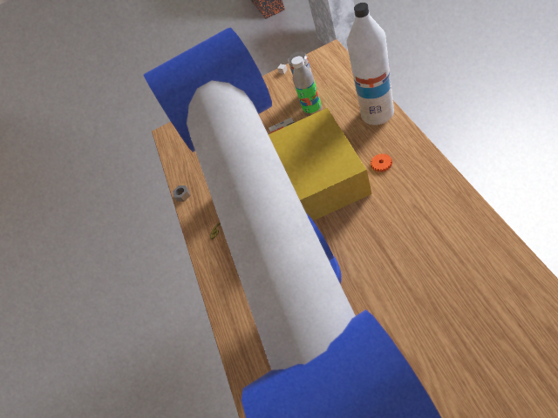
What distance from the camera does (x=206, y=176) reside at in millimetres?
435

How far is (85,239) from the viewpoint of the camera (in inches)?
97.57

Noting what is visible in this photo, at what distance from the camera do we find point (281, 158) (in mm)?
1056

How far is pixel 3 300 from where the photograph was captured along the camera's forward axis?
2395 millimetres

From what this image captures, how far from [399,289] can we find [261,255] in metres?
0.60

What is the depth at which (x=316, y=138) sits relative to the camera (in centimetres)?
106.0

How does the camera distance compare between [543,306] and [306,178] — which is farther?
[306,178]

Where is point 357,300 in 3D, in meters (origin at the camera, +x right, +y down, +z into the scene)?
(0.161, 0.188, 0.899)

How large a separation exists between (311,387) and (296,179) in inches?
29.10

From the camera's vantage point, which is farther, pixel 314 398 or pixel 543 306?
pixel 543 306

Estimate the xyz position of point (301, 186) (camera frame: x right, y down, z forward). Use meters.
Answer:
(0.050, -0.050, 0.989)

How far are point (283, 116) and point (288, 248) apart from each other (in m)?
0.96

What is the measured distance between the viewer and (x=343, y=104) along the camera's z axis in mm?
1231

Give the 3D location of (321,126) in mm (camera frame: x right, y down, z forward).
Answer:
(103, -201, 1076)

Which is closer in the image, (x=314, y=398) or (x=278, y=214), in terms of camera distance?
(x=314, y=398)

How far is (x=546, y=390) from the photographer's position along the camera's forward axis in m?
0.71

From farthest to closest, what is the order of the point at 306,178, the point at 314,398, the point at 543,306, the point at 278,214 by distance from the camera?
the point at 306,178, the point at 543,306, the point at 278,214, the point at 314,398

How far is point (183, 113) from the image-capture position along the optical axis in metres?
0.47

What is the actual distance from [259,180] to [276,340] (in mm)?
141

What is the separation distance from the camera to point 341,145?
1.02 metres

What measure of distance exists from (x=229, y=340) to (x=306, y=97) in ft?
2.13

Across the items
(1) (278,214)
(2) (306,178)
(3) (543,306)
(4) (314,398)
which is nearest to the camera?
(4) (314,398)

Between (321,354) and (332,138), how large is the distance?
791 mm
